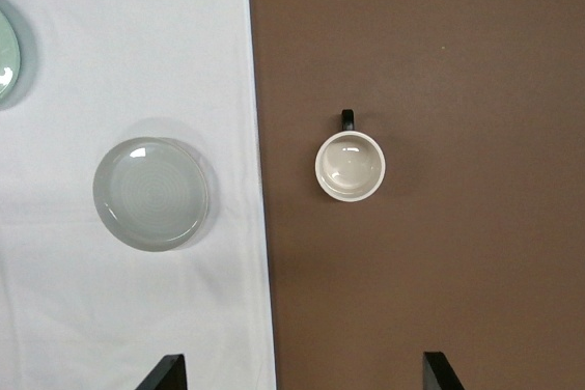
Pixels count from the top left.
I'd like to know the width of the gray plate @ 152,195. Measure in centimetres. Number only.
18.4
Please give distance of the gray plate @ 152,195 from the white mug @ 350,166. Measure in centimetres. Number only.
32.1
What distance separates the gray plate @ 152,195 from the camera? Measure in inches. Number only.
25.5
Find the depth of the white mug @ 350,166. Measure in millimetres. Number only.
627
